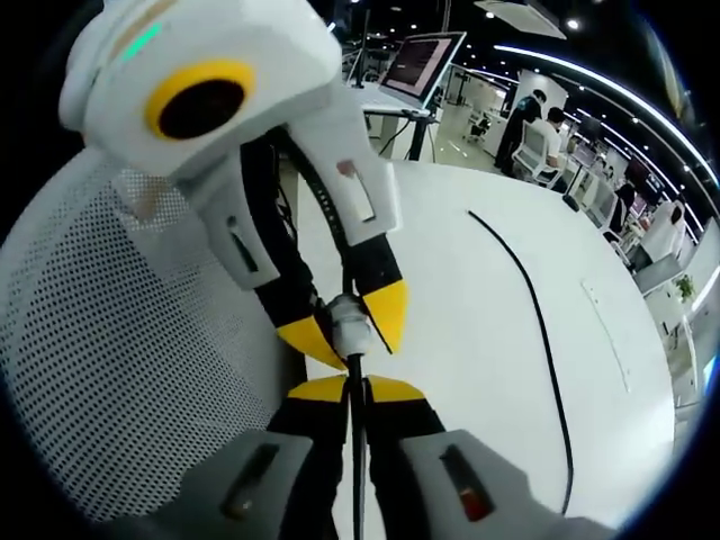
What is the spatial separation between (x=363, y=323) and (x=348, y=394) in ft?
0.128

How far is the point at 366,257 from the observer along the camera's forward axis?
111 mm

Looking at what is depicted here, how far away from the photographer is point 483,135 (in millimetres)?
3789

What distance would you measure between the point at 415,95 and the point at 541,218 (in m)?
0.485

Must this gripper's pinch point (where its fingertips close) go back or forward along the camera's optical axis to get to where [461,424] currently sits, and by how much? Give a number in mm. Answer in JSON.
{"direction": "forward", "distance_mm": 66}

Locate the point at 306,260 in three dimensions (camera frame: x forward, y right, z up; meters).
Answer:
(0.308, -0.072, 0.017)

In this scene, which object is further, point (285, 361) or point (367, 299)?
point (285, 361)

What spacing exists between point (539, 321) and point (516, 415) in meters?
0.163

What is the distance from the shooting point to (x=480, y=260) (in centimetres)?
35.8

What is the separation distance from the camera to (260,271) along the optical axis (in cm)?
10.5

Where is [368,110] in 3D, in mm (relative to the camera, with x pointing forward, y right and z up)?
(437, 16, 359)

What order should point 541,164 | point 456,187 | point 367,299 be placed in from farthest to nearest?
point 541,164
point 456,187
point 367,299

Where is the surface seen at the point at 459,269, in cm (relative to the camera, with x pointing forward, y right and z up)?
(33.6, 14.8, 0.6)

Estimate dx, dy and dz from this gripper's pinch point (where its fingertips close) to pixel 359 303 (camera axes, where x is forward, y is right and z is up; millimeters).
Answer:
(1, -5, 46)

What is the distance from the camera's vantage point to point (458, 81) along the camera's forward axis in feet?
12.987

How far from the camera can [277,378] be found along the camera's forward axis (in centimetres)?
20.8

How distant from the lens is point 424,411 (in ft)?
0.258

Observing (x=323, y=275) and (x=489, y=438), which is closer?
(x=489, y=438)

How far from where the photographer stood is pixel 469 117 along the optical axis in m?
4.048

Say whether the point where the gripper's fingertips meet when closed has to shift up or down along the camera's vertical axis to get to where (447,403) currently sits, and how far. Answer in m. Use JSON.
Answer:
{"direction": "down", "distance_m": 0.072}

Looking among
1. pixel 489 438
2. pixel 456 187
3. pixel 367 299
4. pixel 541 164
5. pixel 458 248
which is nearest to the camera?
pixel 367 299

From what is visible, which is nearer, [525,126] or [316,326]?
[316,326]

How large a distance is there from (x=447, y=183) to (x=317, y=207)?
332 millimetres

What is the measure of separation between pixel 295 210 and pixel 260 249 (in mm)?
313

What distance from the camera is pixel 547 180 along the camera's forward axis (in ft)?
6.583

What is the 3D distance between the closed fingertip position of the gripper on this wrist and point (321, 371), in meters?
0.107

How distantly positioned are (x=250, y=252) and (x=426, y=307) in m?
0.231
